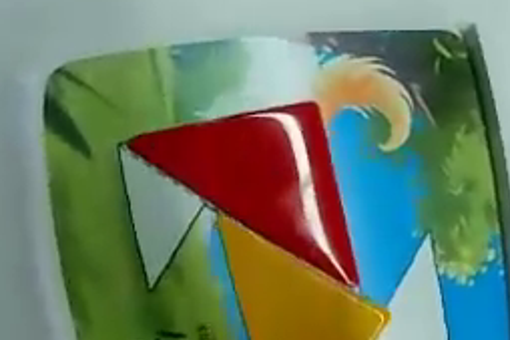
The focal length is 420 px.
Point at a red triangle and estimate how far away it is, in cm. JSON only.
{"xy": [262, 167], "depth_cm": 12.9}
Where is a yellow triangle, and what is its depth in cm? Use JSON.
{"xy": [310, 328], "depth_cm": 12.1}
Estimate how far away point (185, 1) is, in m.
0.147
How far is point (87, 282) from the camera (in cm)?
11.3
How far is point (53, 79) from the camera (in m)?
0.116
